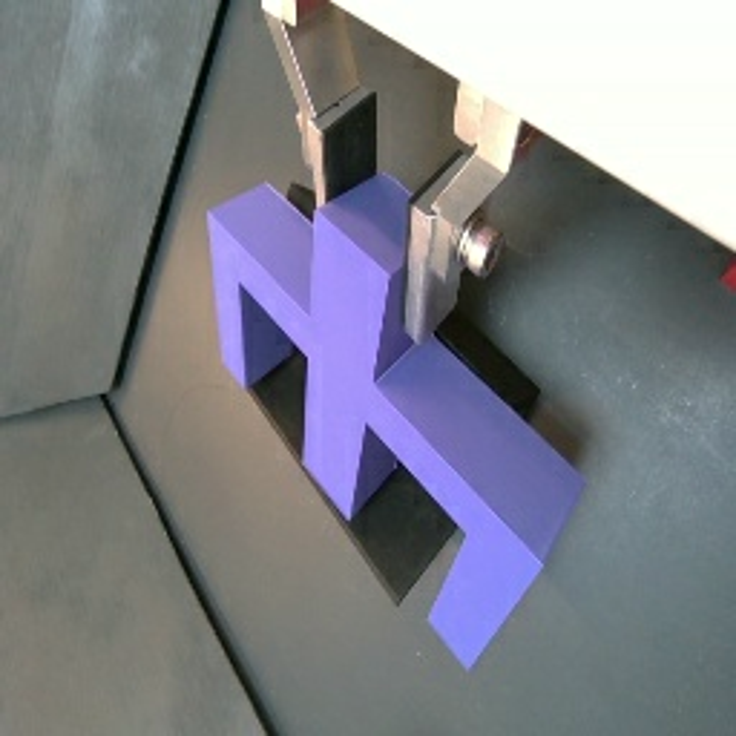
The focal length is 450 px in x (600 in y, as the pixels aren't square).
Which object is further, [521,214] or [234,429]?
[234,429]

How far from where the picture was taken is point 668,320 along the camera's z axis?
0.165 m

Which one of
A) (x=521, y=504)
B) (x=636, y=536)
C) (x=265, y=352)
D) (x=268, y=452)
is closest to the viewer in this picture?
(x=521, y=504)

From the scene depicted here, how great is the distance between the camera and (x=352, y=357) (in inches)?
5.84

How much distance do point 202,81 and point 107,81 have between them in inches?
2.38

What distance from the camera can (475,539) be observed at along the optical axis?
136mm

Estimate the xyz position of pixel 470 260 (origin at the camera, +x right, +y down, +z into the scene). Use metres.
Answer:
(0.027, -0.020, 0.111)

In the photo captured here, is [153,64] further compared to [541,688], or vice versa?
[153,64]

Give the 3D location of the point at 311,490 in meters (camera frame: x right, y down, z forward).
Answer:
(-0.028, 0.055, 0.265)

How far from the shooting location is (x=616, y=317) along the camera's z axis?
175mm

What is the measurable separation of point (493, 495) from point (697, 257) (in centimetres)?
10.6

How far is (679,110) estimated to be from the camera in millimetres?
59

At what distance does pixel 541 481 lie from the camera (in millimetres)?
135

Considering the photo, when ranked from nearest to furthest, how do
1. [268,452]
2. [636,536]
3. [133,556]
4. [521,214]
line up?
[636,536]
[521,214]
[268,452]
[133,556]

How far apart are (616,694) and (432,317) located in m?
0.145

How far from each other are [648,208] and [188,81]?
0.912ft

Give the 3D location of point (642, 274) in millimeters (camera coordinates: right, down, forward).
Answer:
(108, -27, 170)

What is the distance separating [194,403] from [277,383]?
0.387ft

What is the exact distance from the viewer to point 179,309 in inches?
13.05

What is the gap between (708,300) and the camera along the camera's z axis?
0.159 meters

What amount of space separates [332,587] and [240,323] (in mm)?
130

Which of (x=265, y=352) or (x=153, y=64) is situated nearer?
(x=265, y=352)

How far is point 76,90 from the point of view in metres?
0.297
